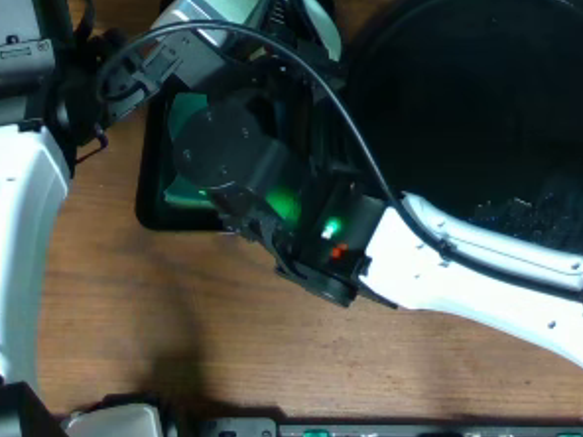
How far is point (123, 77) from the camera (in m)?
0.744
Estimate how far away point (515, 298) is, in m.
0.496
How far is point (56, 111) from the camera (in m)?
0.572
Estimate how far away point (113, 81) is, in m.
0.743
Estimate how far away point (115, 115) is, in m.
0.745
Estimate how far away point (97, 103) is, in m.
0.699
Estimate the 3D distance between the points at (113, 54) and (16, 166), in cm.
23.5
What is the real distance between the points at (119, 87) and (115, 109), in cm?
1.8
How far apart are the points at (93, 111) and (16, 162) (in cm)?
16.6
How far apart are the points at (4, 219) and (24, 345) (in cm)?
7.0
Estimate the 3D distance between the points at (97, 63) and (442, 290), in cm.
37.1
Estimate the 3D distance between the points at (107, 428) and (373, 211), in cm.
24.0
